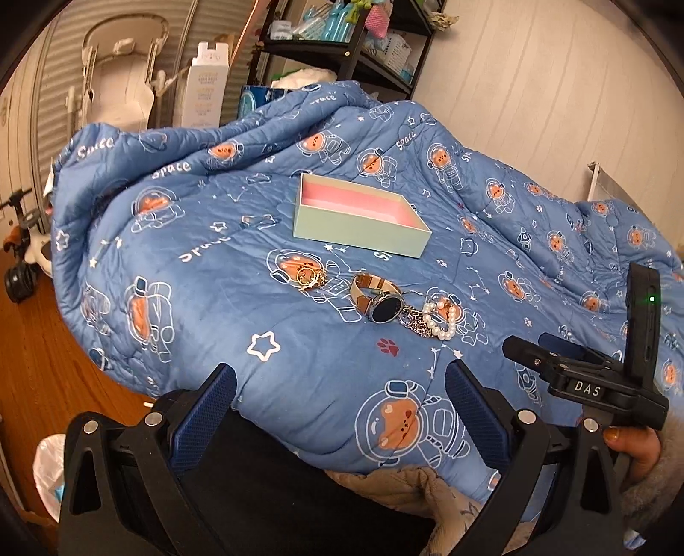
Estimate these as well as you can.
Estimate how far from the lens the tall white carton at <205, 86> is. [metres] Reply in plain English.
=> Close to 0.479 metres.
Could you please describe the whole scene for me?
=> A blue quilt printed with cartoon astronauts is spread out in a room, with an open pale green box, a watch and some jewellery lying on it. Black gripper jaws with blue pads reach in from the bottom, and a hand holds another black device marked DAS at the right. Behind the quilt are a dark shelf, a tall white carton and a pale wall.
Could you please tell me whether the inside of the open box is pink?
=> Yes, it is pink.
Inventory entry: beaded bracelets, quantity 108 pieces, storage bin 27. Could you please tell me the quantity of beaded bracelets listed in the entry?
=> The listed quantity is 108 pieces.
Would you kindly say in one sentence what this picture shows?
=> It shows a watch, some jewellery and an open box on a blue space-themed quilt, with black gripper devices in the foreground.
